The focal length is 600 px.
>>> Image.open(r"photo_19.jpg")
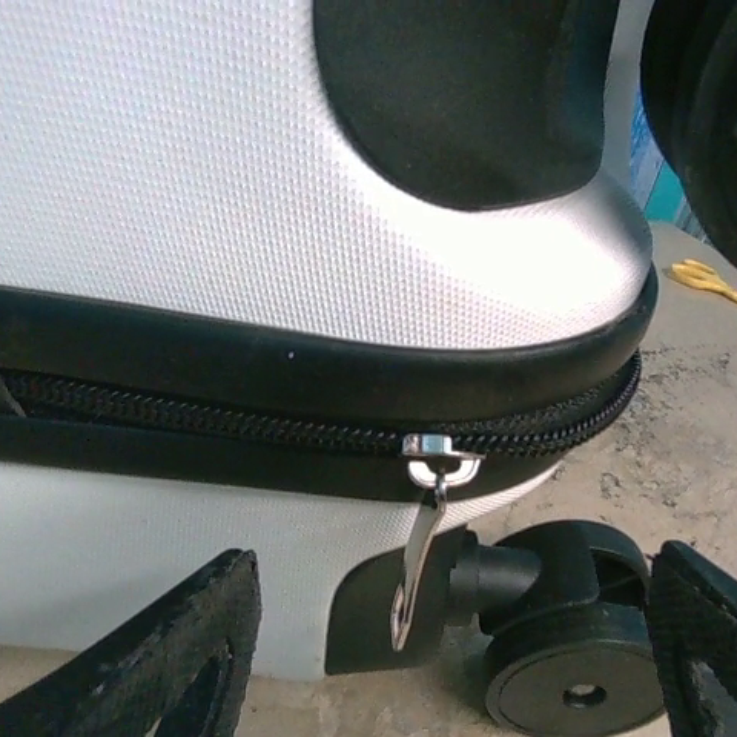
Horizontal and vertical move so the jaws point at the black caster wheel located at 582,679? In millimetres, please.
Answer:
36mm right and 79mm down to line up with the black caster wheel located at 582,679.
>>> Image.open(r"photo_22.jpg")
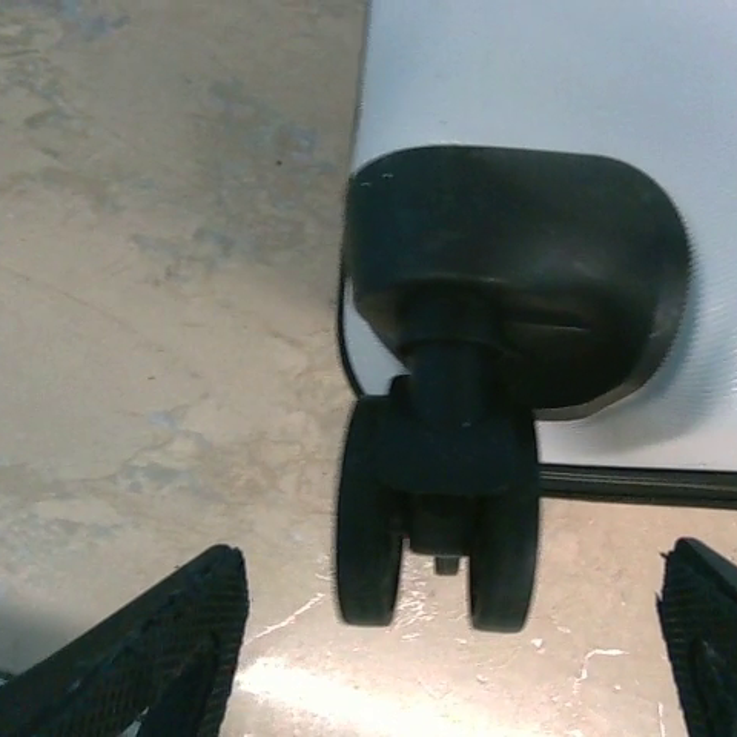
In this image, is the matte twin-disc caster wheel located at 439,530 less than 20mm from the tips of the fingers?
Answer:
No
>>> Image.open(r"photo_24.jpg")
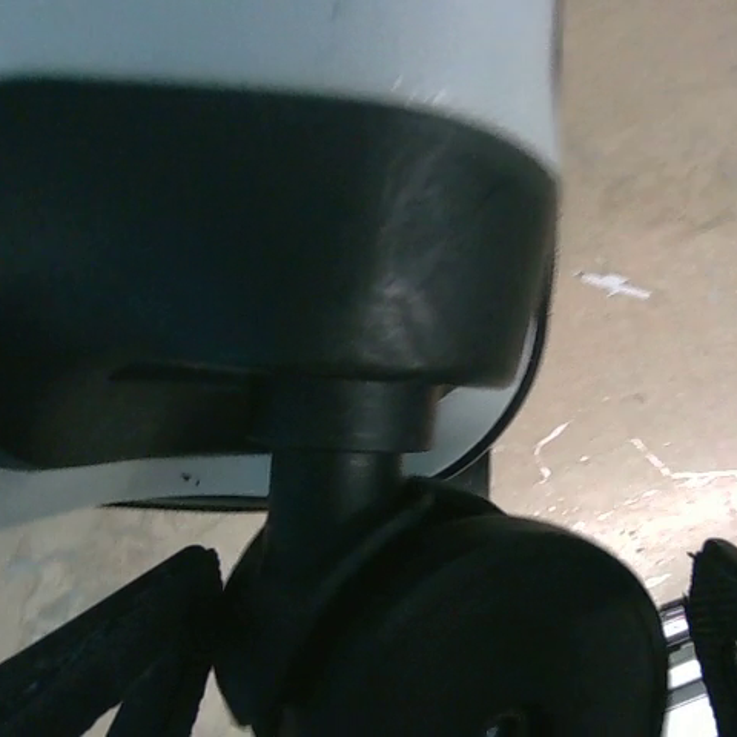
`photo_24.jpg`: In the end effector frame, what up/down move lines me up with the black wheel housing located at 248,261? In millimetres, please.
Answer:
Go 55mm up.
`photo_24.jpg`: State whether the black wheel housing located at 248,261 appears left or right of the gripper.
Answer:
I'm going with left.
